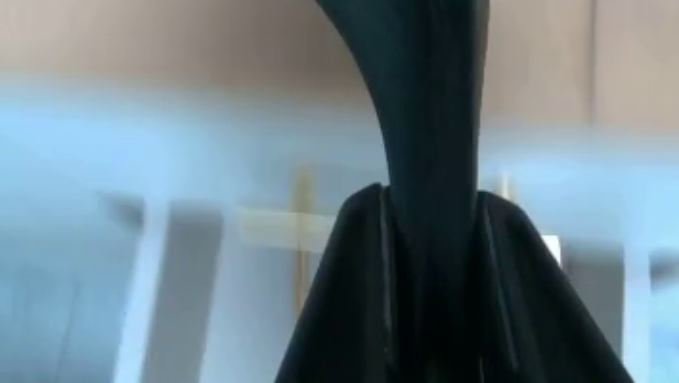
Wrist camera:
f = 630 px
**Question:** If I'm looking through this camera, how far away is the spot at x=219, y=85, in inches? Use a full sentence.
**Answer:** Along the camera's viewing axis, the spot at x=219, y=85 is 8.3 inches out.

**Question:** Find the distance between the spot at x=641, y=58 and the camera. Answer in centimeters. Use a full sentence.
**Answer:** The spot at x=641, y=58 sits 20.1 centimeters from the camera.

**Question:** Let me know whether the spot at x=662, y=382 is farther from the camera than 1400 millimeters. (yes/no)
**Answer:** no

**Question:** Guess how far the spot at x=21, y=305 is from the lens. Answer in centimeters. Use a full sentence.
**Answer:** Relative to the camera, the spot at x=21, y=305 sits at a depth of 104.0 centimeters.

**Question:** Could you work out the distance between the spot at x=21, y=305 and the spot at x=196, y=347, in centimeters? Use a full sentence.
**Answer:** Measured in 3D, the distance from the spot at x=21, y=305 to the spot at x=196, y=347 is 62.7 centimeters.

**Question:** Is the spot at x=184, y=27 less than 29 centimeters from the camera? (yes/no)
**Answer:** yes

